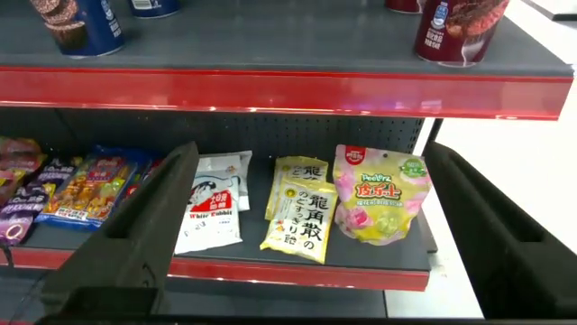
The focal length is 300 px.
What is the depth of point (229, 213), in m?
0.643
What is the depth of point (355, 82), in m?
0.280
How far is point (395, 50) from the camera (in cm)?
30.3
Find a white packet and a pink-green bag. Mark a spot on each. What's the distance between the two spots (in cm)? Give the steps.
White packet: pixel (212, 212), depth ≈ 64.2 cm
Pink-green bag: pixel (379, 195), depth ≈ 56.1 cm
Difference in the image plane ≈ 33.9 cm
Depth difference = 64.2 - 56.1 = 8.1 cm
Total distance = √(difference in the image plane² + depth difference²) = √(33.9² + 8.1²) = 34.9 cm
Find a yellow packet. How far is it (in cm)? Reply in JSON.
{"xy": [302, 208], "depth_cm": 66.4}
